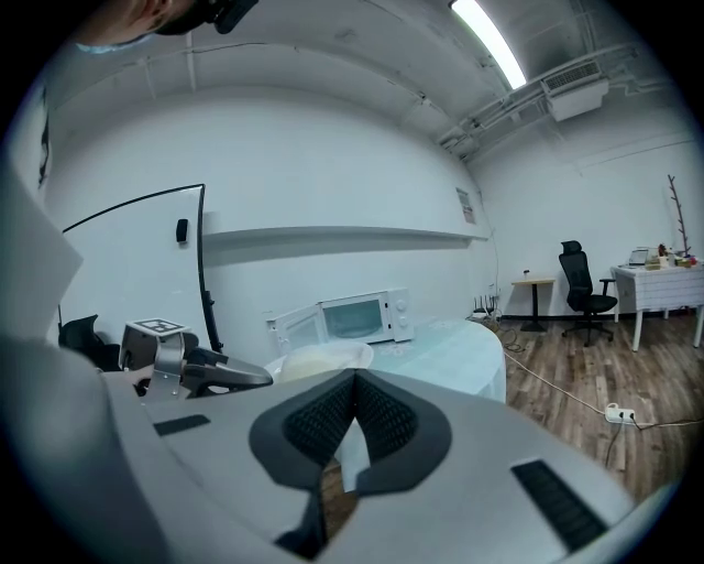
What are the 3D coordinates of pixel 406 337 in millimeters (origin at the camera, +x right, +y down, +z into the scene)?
(253, 257, 756)

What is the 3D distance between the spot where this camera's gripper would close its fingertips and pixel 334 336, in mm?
789

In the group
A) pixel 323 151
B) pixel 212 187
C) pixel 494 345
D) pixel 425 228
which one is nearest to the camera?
pixel 494 345

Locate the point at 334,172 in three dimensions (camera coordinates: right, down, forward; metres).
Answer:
(-0.147, -0.877, 1.159)

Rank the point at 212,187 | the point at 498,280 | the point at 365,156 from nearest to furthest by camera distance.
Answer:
the point at 212,187 → the point at 365,156 → the point at 498,280

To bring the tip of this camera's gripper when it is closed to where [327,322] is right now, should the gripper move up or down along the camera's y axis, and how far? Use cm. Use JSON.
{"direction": "down", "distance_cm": 14.6}

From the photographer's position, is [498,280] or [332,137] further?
[498,280]

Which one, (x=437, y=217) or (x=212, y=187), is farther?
(x=437, y=217)

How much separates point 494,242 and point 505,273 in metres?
0.575

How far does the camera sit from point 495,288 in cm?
243.8

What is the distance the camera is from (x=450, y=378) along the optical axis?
1.349ft

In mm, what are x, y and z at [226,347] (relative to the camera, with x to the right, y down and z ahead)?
(-815, 406, 870)

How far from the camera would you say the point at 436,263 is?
71.73 inches

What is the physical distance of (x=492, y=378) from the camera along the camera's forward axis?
34.6 cm

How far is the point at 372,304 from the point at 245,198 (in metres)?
0.991

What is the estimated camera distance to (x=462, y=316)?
2021 millimetres

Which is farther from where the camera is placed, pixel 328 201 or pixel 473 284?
pixel 473 284

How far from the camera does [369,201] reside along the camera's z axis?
127.6cm

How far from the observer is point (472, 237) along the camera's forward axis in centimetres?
217.1

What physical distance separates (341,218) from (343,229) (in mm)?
94

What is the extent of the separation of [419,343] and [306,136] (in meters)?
1.680

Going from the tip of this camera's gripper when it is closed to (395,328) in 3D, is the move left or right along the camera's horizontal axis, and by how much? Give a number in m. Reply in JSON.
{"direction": "right", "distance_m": 0.205}

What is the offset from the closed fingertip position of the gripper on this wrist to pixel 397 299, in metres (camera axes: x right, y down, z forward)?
(0.210, 0.017, 0.642)

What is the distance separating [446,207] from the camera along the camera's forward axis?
1.819 metres

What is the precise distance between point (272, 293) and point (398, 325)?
81.7 cm

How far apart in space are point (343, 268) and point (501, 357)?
1.103 metres

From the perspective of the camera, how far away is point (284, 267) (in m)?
1.090
